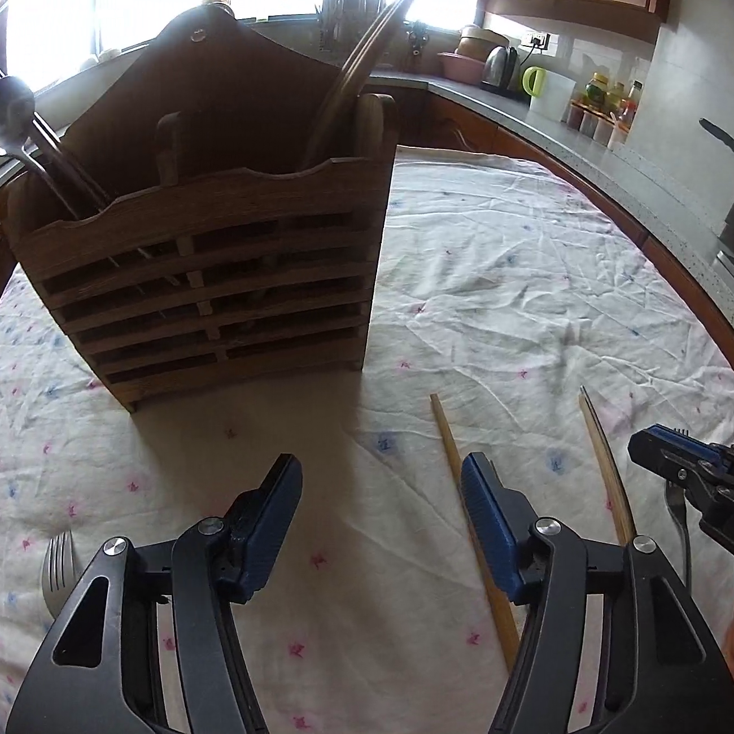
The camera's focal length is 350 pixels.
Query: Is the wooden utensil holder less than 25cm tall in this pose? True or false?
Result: True
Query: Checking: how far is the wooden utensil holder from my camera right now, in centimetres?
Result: 11.6cm
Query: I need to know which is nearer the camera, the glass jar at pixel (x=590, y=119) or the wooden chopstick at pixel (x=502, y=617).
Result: The wooden chopstick
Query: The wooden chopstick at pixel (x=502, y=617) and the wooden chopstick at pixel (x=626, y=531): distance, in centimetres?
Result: 9.0cm
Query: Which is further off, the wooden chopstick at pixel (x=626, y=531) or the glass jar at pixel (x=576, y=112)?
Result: The glass jar
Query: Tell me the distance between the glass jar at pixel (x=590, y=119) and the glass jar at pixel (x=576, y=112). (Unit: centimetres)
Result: 6.1cm
